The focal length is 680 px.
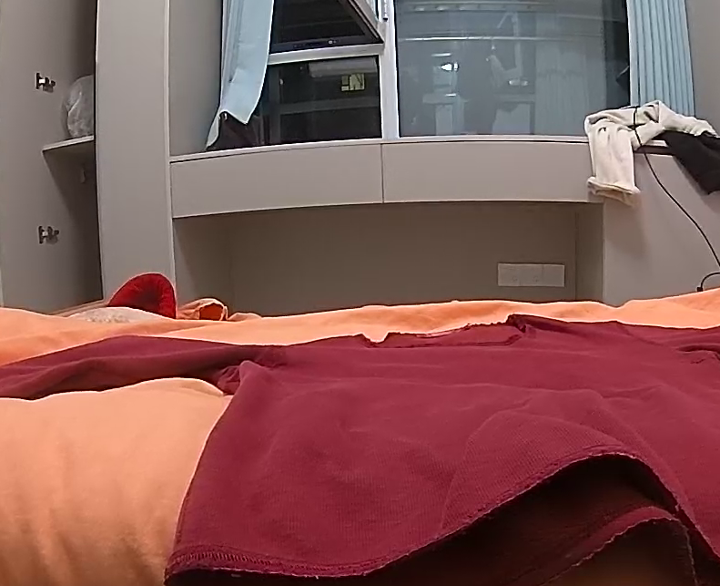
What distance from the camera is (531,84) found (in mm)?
2841

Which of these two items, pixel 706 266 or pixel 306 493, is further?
pixel 706 266

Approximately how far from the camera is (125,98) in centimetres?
220.0

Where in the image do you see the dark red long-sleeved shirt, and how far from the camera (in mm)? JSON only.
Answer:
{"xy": [465, 442], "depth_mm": 267}

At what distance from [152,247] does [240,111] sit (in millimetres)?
561

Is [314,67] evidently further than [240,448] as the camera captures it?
Yes

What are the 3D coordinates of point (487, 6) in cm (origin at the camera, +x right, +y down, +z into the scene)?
(54.2, -130.2, 283.6)

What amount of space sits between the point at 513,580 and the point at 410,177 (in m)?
1.930

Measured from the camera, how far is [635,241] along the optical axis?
1975mm

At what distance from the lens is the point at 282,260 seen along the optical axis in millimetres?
2689

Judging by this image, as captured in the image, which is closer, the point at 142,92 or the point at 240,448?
the point at 240,448

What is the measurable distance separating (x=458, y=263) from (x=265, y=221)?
76.8cm

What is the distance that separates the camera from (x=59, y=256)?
2.407 meters

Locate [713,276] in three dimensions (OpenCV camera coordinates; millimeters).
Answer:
(1091, -92, 1933)

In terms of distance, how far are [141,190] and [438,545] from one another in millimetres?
2184

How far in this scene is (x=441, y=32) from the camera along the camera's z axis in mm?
2858

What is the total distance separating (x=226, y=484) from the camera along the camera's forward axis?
26.2 centimetres

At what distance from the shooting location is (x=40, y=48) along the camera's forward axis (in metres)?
2.252
